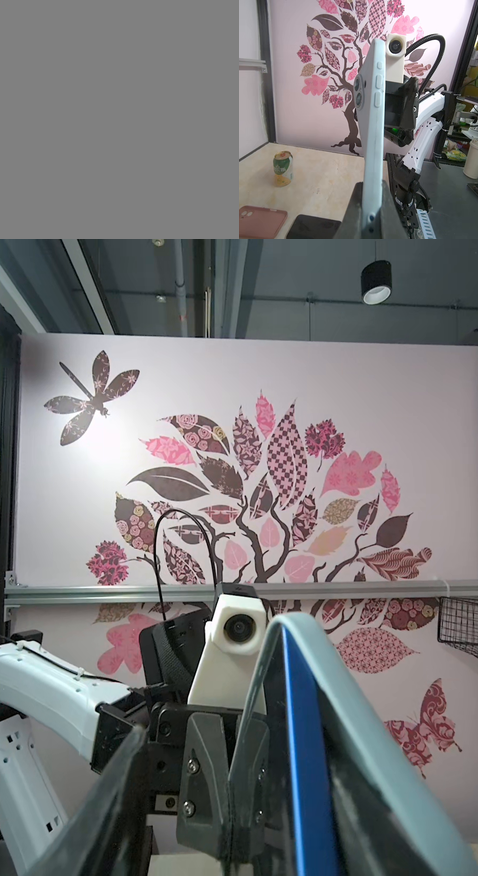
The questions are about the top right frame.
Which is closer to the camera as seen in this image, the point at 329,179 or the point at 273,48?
the point at 329,179

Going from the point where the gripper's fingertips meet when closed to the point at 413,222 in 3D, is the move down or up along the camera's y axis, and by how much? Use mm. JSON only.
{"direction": "down", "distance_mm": 278}

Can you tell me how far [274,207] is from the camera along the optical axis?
48.6 centimetres

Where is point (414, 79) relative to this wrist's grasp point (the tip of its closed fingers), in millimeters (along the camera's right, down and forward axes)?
(60, -91, 54)

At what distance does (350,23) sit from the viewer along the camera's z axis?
699 millimetres

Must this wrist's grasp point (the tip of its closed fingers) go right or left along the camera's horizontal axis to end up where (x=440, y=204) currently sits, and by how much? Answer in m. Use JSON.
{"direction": "right", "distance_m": 0.326}

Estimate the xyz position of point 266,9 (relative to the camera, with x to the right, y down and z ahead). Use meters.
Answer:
(-0.494, -0.557, 0.737)

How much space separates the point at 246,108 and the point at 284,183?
468 millimetres

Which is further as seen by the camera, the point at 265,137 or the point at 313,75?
the point at 265,137

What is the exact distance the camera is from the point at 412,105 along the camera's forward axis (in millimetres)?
160

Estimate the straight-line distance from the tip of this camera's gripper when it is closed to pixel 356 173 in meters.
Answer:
0.604

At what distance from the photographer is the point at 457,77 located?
0.673 metres

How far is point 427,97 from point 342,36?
1.840ft

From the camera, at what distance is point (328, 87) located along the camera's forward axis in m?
0.800

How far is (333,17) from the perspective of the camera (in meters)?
0.703

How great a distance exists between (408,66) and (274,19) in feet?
2.561

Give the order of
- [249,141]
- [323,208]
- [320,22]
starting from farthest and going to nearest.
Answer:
[249,141], [320,22], [323,208]

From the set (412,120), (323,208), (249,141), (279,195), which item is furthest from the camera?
(249,141)

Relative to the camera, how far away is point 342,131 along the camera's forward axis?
85.6 centimetres

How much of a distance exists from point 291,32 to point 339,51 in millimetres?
283

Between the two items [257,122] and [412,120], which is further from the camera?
[257,122]

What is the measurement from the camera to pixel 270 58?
0.799 meters

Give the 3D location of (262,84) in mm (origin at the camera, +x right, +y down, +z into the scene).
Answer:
(-559, -195, 823)

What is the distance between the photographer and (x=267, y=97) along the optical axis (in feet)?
2.766

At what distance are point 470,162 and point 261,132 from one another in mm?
1217

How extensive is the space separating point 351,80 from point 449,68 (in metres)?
0.543

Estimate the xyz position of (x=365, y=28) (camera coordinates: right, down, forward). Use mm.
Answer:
(39, -451, 693)
